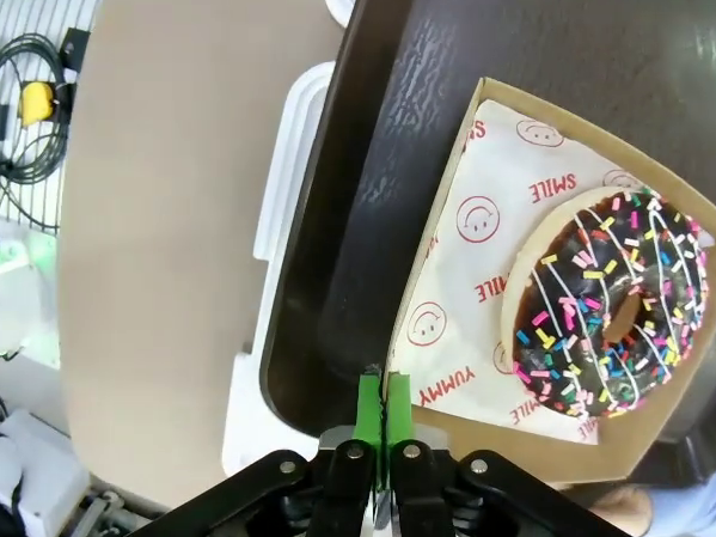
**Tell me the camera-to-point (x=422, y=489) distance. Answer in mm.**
About 86 mm.

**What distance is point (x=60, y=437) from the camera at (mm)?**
About 1588 mm.

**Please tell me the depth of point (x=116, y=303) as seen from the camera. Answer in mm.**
About 423 mm.

